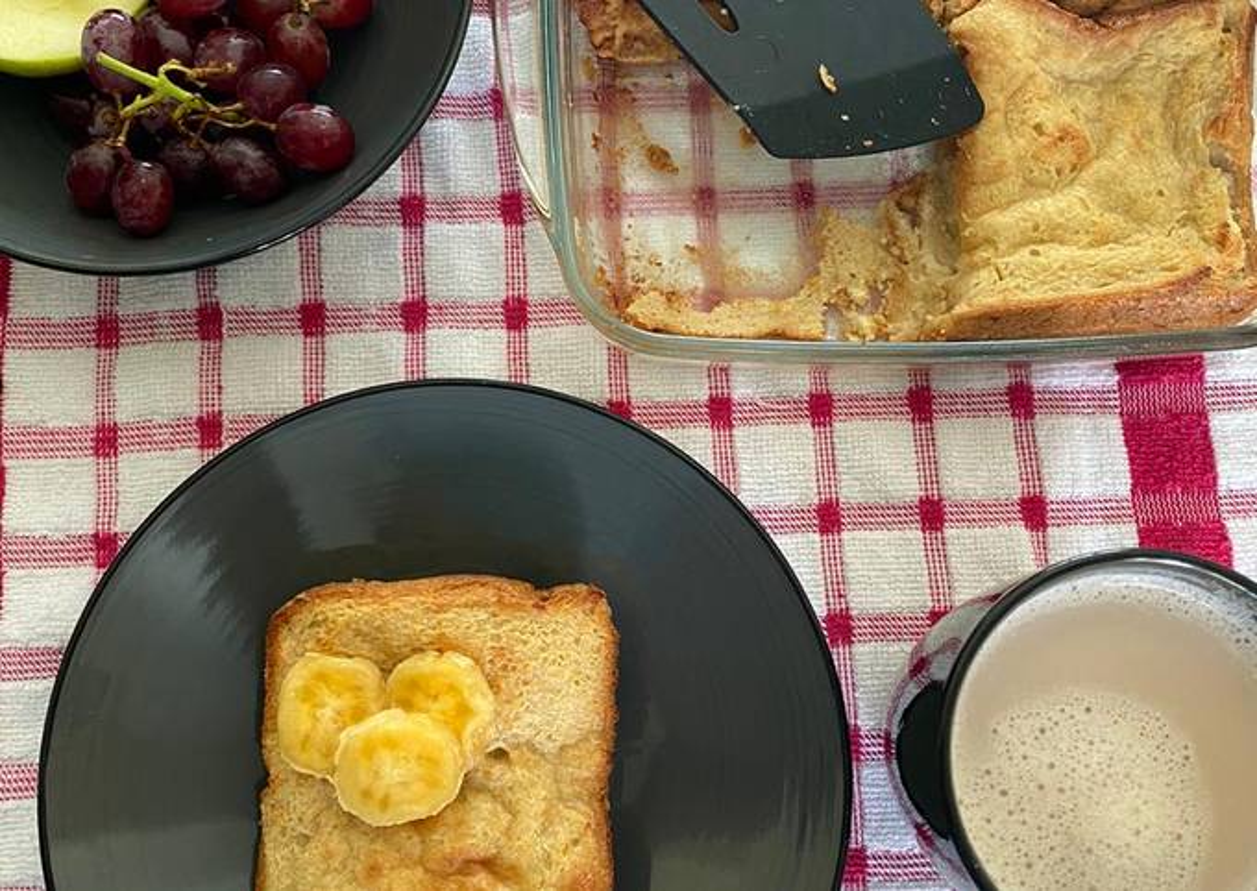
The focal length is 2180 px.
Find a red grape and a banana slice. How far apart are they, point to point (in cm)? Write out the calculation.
Red grape: at (115, 45), depth ≈ 60.0 cm
Banana slice: at (398, 768), depth ≈ 56.3 cm
Offset in the image plane ≈ 21.0 cm
Depth offset = 60.0 - 56.3 = 3.7 cm
Straight-line distance = √(offset in the image plane² + depth offset²) = √(21.0² + 3.7²) = 21.3 cm
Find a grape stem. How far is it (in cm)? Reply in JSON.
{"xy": [178, 97], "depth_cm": 60.0}
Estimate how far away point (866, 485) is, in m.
0.65
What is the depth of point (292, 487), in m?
0.61
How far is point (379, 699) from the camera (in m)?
0.58
